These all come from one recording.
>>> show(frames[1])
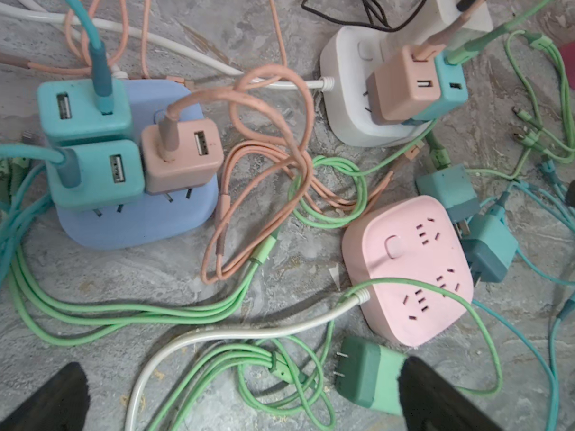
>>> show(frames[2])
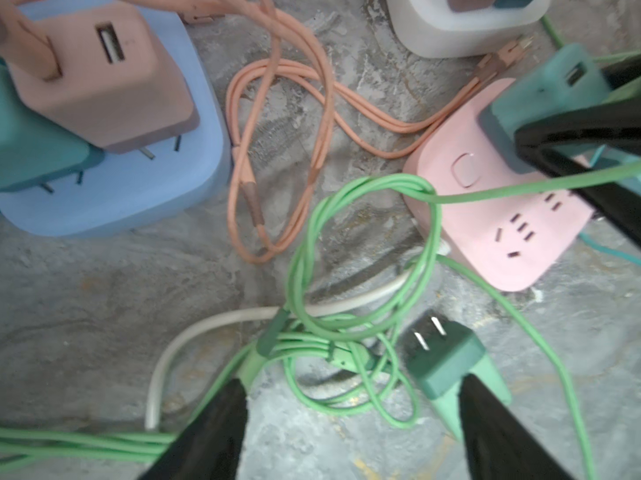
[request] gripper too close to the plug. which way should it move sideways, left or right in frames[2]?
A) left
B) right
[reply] A)
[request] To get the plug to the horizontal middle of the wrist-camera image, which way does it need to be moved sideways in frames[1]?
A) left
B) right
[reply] B)
